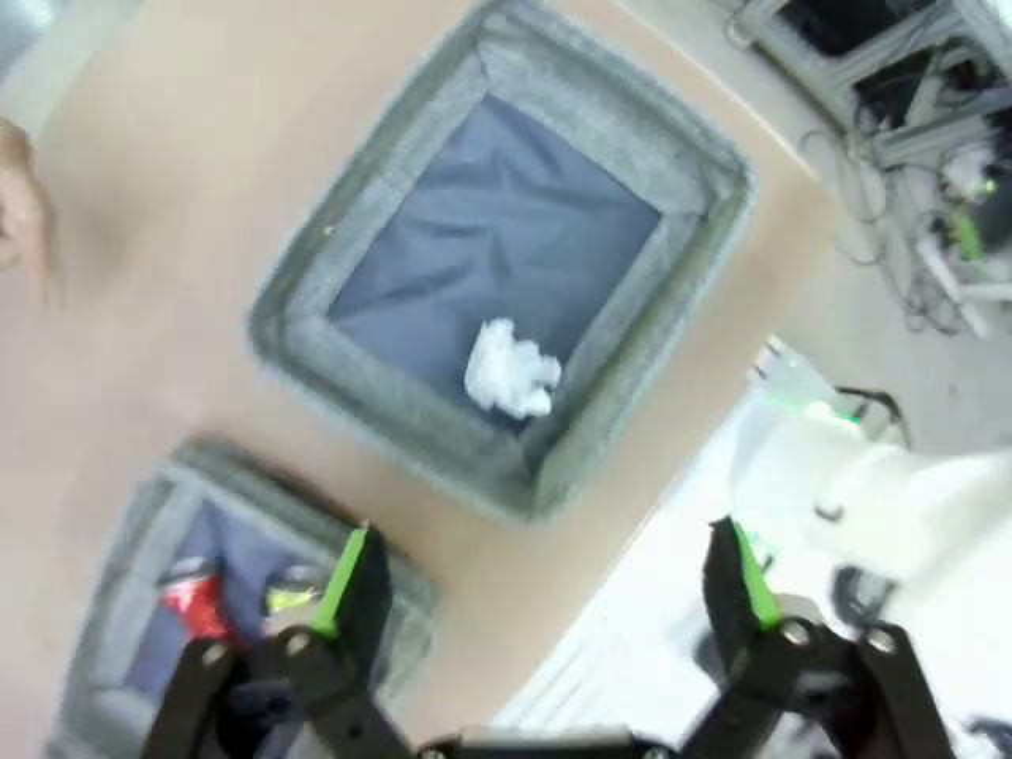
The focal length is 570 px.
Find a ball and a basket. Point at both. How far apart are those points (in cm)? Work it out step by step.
Ball: pixel (509, 369), depth ~ 38.3 cm
Basket: pixel (696, 157), depth ~ 37.3 cm
Gap across the image ~ 20.2 cm
Depth gap = 38.3 - 37.3 = 1.0 cm
Distance = sqrt(gap across the image**2 + depth gap**2) = sqrt(20.2**2 + 1.0**2) = 20.2 cm
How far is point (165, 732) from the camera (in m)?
0.068
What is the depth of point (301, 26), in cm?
35.5
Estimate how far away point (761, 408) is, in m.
0.579
